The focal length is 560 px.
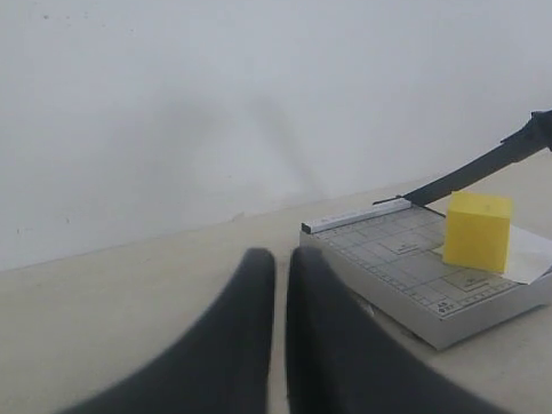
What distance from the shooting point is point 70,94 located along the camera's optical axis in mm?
652

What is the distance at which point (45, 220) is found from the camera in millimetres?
688

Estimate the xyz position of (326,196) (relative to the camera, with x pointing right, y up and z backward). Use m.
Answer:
(0.078, 0.017, -0.869)

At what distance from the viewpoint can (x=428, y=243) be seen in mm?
637

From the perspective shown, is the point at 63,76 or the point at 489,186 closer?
the point at 63,76

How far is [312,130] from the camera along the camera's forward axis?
0.817 meters

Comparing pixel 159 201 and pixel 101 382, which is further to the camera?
pixel 159 201

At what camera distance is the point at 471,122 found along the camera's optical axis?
0.955m

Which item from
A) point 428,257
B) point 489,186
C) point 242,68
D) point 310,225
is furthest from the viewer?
point 489,186

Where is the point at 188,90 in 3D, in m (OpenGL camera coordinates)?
(-0.113, 0.149, -0.713)

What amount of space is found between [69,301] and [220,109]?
0.298m

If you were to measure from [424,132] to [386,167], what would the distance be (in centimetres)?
8.9

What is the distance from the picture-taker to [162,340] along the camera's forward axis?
1.781 ft

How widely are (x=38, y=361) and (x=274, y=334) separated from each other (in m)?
0.483

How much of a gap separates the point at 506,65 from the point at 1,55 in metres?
0.773

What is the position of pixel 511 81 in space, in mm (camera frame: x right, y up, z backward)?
(410, 218, -962)

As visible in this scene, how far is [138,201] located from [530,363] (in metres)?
0.483

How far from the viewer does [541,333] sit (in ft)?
1.748

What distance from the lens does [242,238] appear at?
0.752 m

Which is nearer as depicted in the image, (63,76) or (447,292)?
(447,292)

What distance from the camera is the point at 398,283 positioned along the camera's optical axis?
55.4 centimetres

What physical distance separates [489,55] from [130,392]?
3.186 feet

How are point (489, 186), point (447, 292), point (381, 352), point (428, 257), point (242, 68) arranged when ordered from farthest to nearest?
point (489, 186) → point (242, 68) → point (428, 257) → point (447, 292) → point (381, 352)
